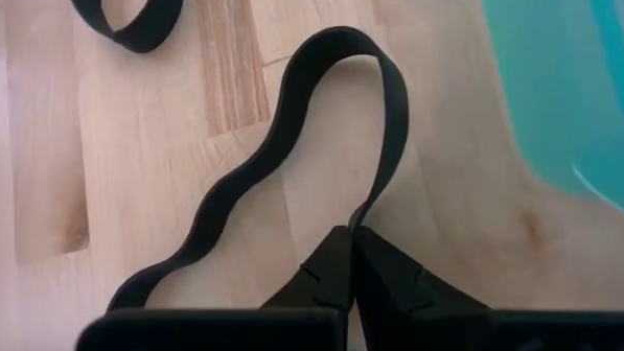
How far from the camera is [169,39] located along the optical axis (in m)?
0.13

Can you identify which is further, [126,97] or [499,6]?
[126,97]

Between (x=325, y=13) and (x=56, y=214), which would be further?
(x=56, y=214)

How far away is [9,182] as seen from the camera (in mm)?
154

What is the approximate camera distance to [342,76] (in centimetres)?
11.5

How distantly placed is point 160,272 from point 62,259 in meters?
0.05

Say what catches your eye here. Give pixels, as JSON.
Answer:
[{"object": "black rubber band", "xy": [276, 146]}]

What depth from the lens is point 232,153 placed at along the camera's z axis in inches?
4.82

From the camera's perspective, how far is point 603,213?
8.4cm

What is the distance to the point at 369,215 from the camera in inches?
4.16

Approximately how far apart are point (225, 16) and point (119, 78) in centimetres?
5.4

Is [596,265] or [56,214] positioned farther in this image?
[56,214]

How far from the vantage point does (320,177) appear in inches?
4.47

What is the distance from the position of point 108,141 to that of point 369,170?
0.347 feet

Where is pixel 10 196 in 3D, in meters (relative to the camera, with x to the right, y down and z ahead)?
(-0.135, 0.010, 0.153)

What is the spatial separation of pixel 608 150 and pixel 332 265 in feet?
0.25

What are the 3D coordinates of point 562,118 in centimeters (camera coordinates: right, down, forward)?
(6.7, -1.5, 8.9)

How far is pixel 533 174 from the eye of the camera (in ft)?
0.30
